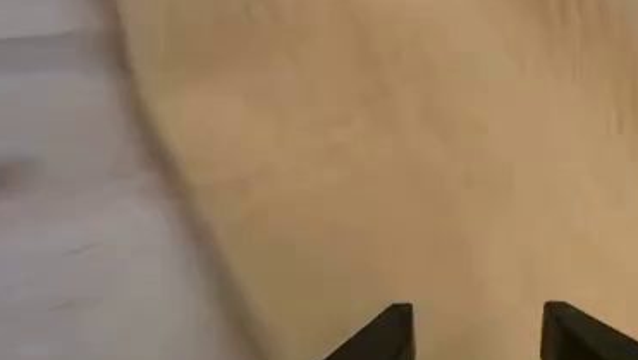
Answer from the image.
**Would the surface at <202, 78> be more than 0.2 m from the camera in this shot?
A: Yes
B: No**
B: No

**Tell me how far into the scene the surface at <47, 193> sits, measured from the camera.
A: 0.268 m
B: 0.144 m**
B: 0.144 m

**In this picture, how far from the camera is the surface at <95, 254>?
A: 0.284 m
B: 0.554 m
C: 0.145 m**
C: 0.145 m

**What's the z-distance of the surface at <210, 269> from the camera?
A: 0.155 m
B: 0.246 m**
A: 0.155 m

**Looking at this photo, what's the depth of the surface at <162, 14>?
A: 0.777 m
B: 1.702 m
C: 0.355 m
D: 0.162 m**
D: 0.162 m

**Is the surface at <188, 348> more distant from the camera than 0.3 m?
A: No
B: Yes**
A: No

